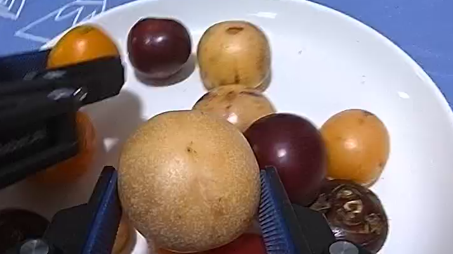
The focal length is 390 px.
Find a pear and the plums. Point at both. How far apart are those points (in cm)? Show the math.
Pear: pixel (188, 182), depth ≈ 10.5 cm
Plums: pixel (293, 152), depth ≈ 14.5 cm
Offset in the image plane ≈ 4.0 cm
Depth offset = 14.5 - 10.5 = 4.0 cm
Distance = √(offset in the image plane² + depth offset²) = √(4.0² + 4.0²) = 5.7 cm
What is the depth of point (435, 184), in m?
0.16
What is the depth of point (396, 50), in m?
0.21
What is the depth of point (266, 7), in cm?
25.7
